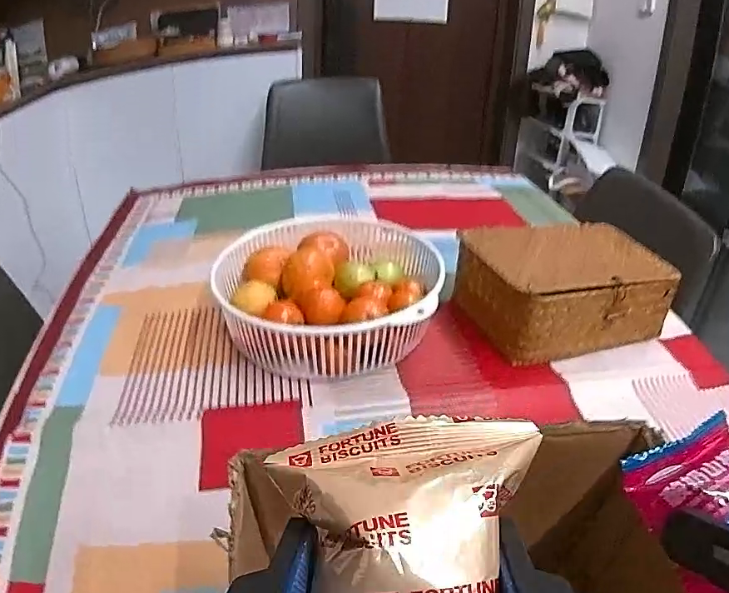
In camera coordinates, the closed wicker box located at 564,290 has a depth of 49.7 cm.
Seen from the camera, the patchwork tablecloth located at 140,469 lies at a depth of 40.7 cm.
From the look of it, the point at 563,142 is 196.7 cm from the camera.
Between the pink packet located at 697,485 and the open cardboard box located at 581,494, the nearer to the camera turns out to be the pink packet.
Between the point at 490,140 and the point at 670,270, the more distant from the lens is the point at 490,140.
